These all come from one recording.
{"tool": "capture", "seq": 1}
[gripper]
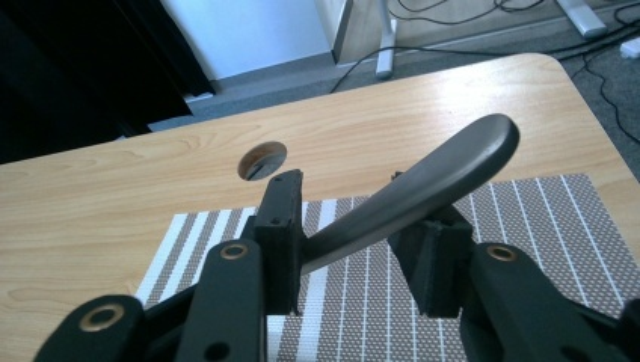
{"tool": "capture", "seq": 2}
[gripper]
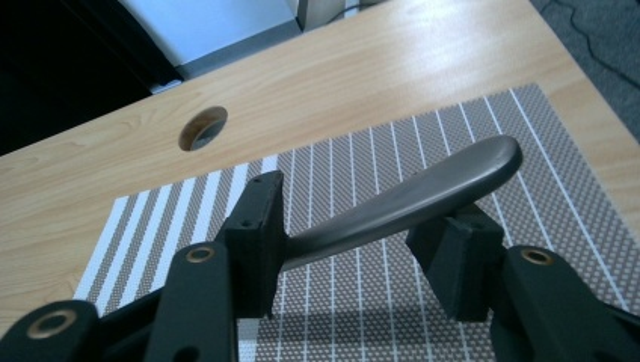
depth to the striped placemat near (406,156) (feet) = 0.6
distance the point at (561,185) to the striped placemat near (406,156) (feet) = 0.2
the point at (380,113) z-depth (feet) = 0.6
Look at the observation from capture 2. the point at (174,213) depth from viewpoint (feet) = 0.7
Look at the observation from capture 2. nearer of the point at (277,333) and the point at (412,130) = point at (277,333)
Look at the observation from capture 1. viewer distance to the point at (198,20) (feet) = 5.4
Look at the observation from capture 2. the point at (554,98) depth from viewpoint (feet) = 0.5
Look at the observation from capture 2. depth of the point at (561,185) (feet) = 0.4
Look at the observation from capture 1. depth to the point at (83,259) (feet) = 0.9
